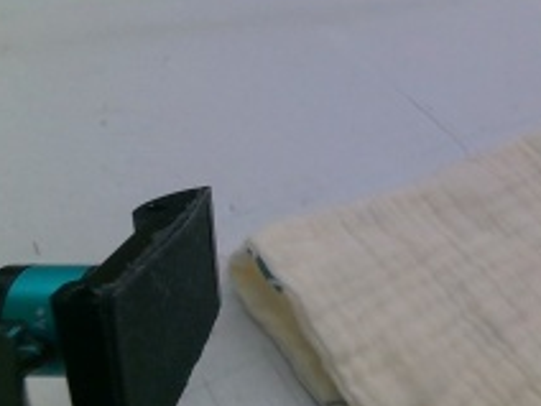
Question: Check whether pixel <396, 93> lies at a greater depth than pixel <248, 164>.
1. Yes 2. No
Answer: 1.

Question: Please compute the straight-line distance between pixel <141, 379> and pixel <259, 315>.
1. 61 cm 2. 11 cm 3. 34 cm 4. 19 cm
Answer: 2.

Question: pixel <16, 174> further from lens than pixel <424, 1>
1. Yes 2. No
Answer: 2.

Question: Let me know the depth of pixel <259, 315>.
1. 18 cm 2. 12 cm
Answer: 1.

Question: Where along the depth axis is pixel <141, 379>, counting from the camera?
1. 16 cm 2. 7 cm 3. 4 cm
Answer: 2.

